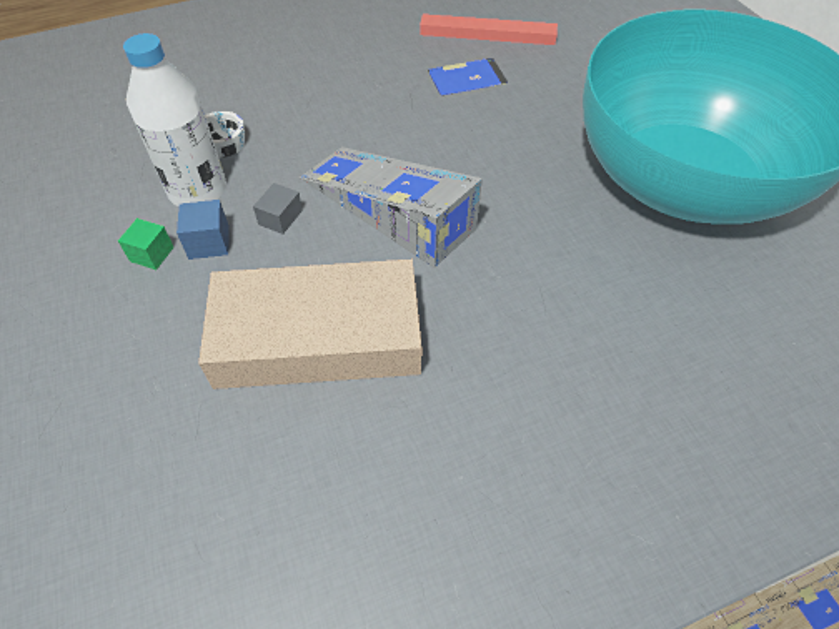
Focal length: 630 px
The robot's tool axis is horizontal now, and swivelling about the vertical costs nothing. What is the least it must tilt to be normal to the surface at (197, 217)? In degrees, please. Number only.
90
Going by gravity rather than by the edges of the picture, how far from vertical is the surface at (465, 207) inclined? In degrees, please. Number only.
1
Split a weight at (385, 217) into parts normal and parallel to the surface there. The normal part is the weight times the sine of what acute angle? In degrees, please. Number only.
0
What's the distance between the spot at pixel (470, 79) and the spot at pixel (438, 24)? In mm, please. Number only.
105
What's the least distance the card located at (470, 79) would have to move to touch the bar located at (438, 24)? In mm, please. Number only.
40
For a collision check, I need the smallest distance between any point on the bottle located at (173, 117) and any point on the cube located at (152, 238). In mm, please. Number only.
49
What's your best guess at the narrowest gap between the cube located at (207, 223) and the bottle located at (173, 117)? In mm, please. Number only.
31
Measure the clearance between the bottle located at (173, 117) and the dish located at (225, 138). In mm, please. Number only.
13
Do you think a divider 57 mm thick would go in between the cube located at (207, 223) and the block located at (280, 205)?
no
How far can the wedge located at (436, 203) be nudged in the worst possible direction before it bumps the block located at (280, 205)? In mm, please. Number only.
30
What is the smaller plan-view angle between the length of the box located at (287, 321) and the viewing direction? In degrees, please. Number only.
84
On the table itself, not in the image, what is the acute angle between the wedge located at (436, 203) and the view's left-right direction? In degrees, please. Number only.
41
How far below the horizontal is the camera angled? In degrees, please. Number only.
56
